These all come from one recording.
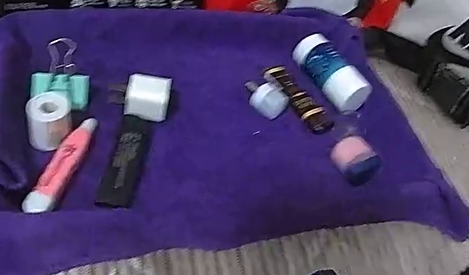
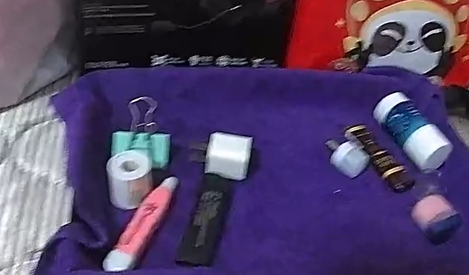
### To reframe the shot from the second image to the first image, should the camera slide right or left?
Right.

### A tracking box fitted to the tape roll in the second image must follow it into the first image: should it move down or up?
Up.

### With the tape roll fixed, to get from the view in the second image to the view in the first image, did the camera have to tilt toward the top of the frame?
No.

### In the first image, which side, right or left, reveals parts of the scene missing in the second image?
Right.

